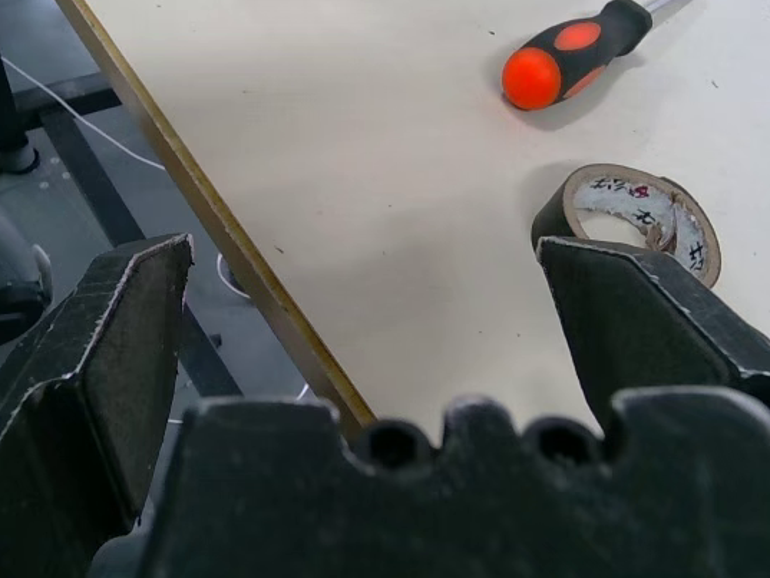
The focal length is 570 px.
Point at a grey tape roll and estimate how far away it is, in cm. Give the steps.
Position in the image: (676, 228)
Opposite edges: (551, 199), (717, 238)
Size in the image = √((717 − 551)² + (238 − 199)²) = 171 px
Physical size ≈ 5.9 cm
Distance from the camera = focal length × physical size / size in the image = 570 × 5.9 / 171 = 19.7 cm
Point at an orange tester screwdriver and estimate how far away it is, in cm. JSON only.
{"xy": [568, 56], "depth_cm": 23.6}
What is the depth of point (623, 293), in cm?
7.7
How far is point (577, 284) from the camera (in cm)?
9.1
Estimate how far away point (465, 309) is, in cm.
18.3
